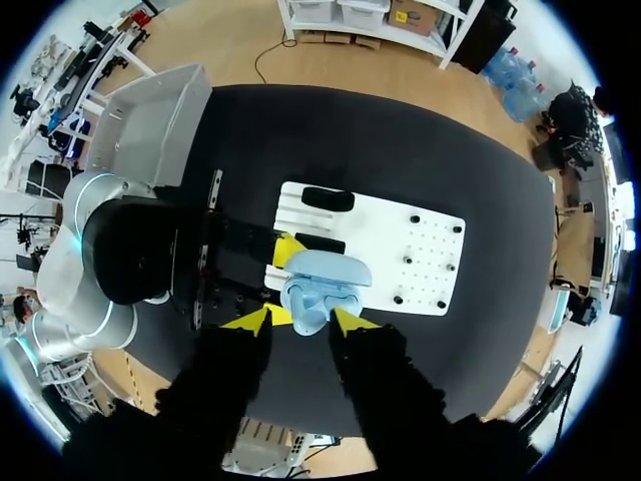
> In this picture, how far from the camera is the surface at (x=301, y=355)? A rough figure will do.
~306mm.
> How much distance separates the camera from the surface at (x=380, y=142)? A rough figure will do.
~294mm.
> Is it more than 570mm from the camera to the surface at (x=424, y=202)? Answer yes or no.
No.
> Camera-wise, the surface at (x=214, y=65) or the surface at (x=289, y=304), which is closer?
The surface at (x=289, y=304).
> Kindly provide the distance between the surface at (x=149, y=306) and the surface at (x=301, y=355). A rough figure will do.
~330mm.
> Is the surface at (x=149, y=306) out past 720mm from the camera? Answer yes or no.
No.
